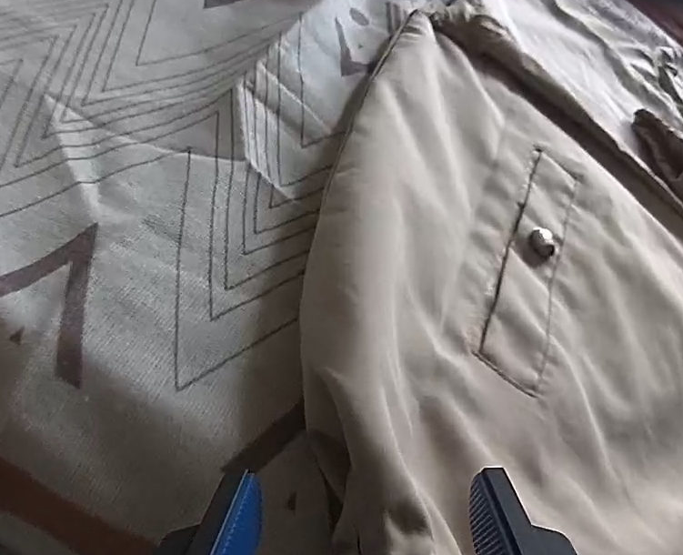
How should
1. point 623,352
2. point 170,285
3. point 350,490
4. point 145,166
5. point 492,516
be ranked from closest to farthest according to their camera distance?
1. point 492,516
2. point 350,490
3. point 170,285
4. point 145,166
5. point 623,352

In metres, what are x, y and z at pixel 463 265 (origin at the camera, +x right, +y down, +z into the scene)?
(0.045, -0.005, 0.204)

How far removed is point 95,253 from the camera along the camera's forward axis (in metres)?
0.144

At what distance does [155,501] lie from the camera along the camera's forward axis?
4.77 inches

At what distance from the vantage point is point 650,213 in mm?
348

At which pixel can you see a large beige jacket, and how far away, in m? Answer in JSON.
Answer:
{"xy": [585, 387], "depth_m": 0.201}

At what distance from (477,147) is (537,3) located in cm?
33.5

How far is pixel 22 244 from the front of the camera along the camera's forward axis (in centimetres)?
13.5

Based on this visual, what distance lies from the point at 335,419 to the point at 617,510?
0.117 metres

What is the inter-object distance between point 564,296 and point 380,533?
0.152 meters

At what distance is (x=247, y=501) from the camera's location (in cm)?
10.0

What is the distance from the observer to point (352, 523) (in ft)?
0.415

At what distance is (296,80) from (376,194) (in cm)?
7.9

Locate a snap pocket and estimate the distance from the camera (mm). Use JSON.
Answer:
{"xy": [530, 268], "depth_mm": 229}

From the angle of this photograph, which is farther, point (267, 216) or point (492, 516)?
point (267, 216)

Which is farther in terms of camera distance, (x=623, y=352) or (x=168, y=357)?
(x=623, y=352)

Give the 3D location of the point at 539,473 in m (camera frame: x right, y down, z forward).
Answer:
(0.062, 0.061, 0.160)

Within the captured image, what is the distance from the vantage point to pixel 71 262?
139 mm

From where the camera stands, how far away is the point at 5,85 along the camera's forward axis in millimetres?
165
